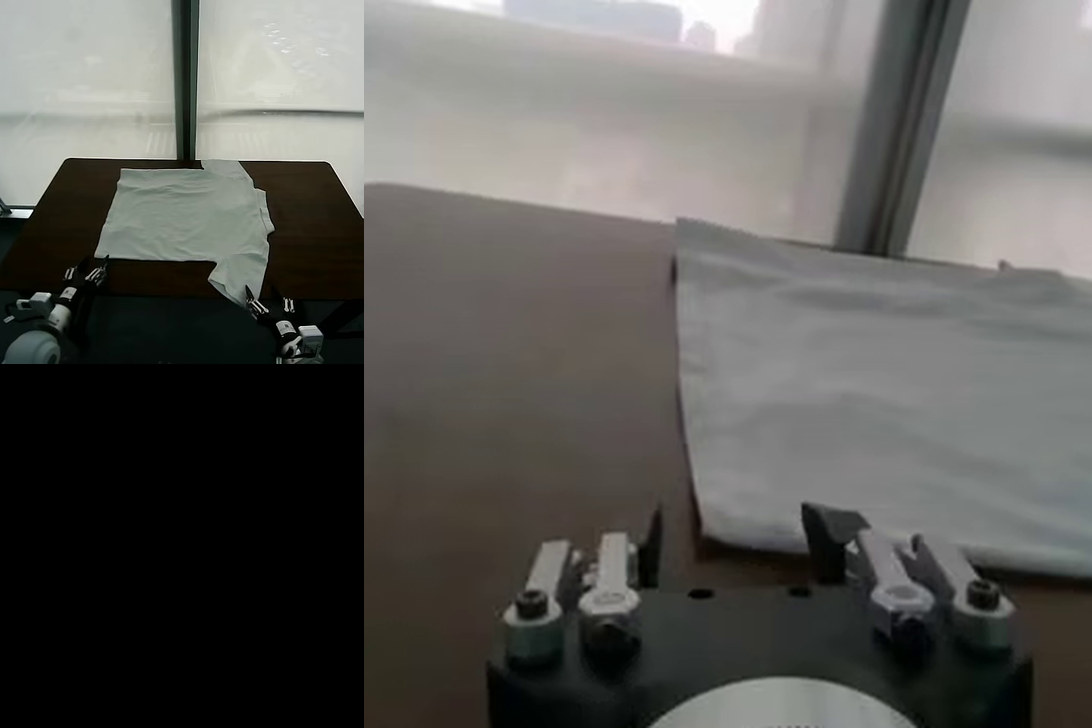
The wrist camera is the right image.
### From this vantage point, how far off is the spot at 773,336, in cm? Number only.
40.6

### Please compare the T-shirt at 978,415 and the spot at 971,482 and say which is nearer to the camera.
spot at 971,482

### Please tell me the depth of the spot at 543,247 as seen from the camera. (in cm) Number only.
49.2

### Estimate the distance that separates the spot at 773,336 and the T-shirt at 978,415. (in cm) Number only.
12.2

